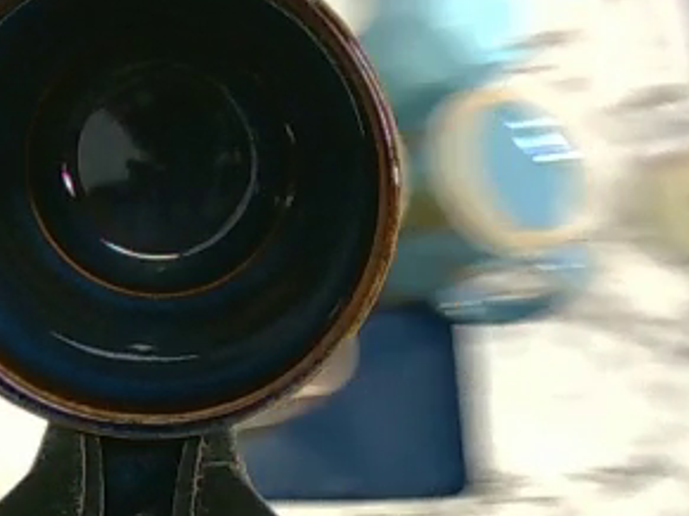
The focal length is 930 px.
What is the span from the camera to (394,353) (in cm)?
50.1

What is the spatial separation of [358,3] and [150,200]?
0.311m

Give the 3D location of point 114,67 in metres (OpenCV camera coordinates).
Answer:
(-0.033, -0.027, 0.130)

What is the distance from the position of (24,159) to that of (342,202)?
0.046m

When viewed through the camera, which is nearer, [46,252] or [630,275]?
[46,252]

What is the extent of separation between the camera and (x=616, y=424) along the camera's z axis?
1.958 feet

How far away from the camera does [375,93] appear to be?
0.117 meters

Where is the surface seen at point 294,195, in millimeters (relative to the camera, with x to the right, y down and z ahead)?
(-7, -9, 132)

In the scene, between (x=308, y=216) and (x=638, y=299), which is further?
(x=638, y=299)

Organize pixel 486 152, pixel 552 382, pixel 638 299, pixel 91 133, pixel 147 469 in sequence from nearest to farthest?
pixel 147 469, pixel 91 133, pixel 486 152, pixel 552 382, pixel 638 299

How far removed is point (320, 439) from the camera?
0.458m

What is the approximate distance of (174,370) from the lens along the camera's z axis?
12.3cm

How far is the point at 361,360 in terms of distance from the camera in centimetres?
48.6

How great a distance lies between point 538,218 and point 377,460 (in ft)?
0.483

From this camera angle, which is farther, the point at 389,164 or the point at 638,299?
the point at 638,299

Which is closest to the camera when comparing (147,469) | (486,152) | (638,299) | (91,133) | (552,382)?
(147,469)

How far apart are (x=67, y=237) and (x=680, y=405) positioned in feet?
1.892

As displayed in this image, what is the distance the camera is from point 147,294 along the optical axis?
134mm

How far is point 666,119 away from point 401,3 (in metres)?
0.326

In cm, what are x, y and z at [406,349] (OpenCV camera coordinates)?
(3.2, 4.9, 50.7)

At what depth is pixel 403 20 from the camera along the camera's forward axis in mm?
450

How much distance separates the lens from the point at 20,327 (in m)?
0.118
